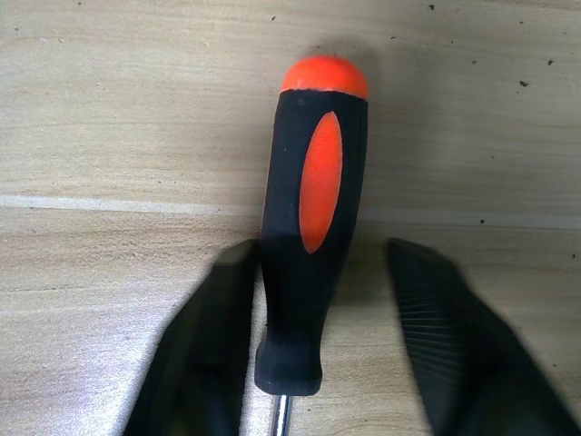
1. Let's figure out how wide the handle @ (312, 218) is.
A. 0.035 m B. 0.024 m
B
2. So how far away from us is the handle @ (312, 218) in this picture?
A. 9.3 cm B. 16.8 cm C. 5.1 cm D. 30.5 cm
A
